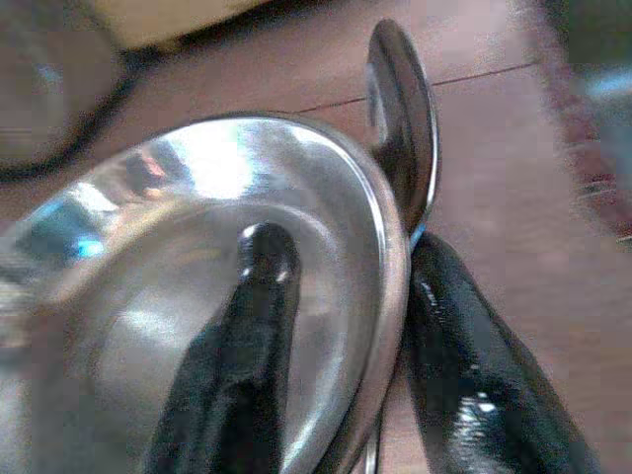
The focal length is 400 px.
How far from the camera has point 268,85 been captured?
23.7 cm

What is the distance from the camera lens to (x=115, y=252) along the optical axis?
0.589 ft

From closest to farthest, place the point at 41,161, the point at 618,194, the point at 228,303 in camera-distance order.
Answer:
the point at 228,303
the point at 618,194
the point at 41,161

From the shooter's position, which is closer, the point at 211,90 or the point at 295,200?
the point at 295,200

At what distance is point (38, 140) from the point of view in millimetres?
234

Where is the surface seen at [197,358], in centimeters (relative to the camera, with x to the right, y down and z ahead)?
(-2.0, 2.0, 6.6)

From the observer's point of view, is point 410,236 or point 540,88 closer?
point 410,236

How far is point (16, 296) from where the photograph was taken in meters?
0.17

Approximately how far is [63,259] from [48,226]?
0.02m

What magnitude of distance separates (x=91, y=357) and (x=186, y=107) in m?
0.17

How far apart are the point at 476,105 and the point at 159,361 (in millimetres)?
159

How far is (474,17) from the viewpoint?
205 mm

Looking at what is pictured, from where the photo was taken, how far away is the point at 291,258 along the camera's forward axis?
96 mm

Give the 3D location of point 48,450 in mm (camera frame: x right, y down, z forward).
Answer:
(-88, 70, 131)

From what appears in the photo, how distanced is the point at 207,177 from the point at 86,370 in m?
0.09

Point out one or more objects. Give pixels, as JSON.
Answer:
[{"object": "spoon", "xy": [405, 118]}]

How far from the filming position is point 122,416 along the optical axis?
135mm

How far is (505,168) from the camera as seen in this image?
0.454ft
